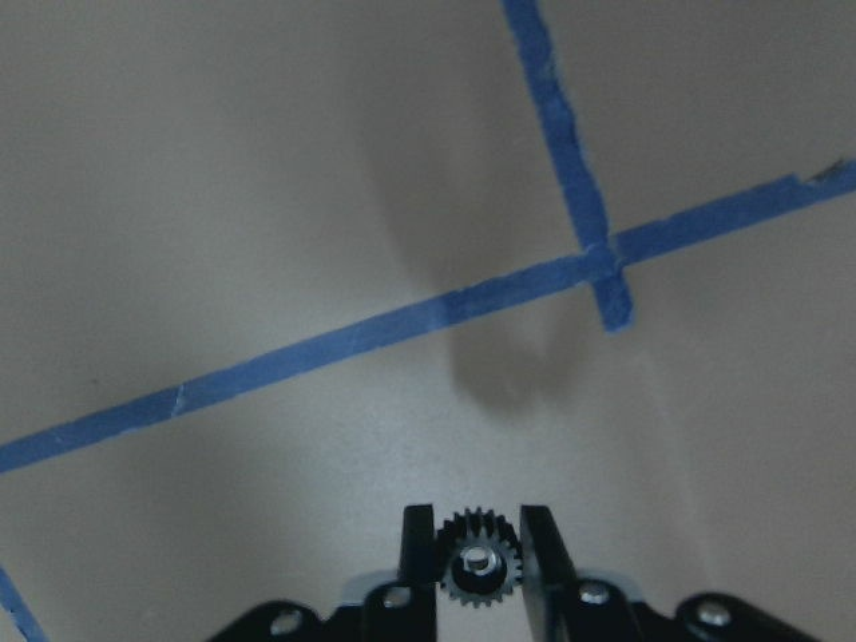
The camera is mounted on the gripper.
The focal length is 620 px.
Prompt: What up/down adjustment of the end effector, in its own frame, centers it on the small dark toothed bearing gear @ (x=479, y=547)? Give it in cm.
Response: 0.4 centimeters up

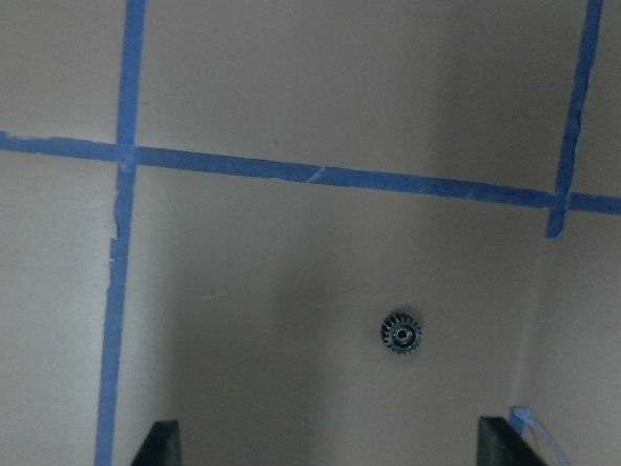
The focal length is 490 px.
Prompt: What up/down adjustment of the end effector, in its own frame, centers it on the small dark toothed bearing gear @ (x=400, y=330)? Give it in cm.
Response: 0.5 centimeters up

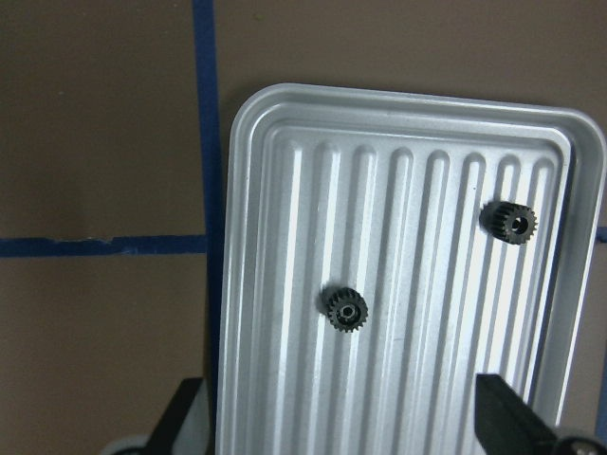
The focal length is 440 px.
Prompt: What up/down adjustment of the end effector, in its own frame, centers it on the small dark toothed bearing gear @ (x=346, y=305)? Give it in cm.
Response: 1.1 centimeters up

